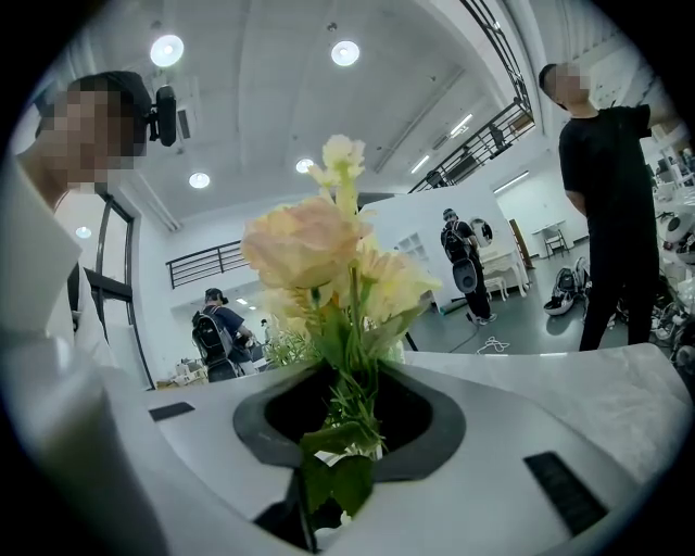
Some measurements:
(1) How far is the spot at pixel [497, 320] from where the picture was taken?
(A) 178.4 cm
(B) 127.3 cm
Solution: A
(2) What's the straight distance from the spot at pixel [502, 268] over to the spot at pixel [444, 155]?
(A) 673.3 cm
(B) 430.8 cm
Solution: A
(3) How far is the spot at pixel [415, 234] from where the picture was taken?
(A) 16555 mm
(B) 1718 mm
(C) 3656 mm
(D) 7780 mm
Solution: C
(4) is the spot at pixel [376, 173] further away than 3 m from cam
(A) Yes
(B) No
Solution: A
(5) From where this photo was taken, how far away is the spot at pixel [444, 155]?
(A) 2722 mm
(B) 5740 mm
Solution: B
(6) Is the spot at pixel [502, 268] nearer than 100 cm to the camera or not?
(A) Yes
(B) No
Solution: B
